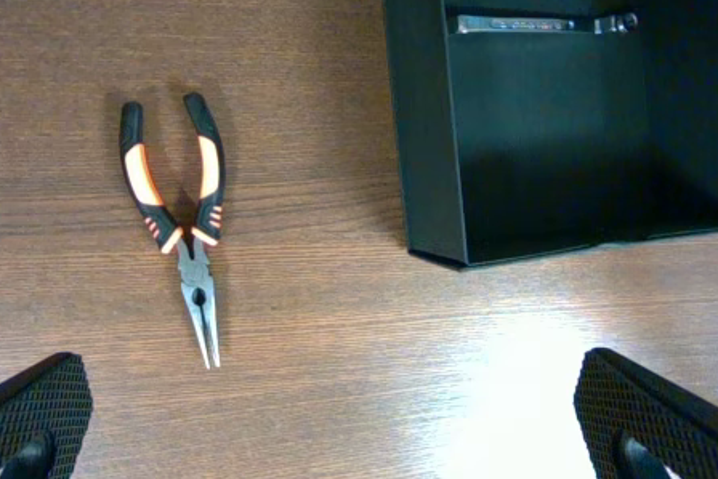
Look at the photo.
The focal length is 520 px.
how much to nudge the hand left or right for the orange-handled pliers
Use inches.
Just about 3 inches left.
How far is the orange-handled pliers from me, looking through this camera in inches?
Around 12 inches.
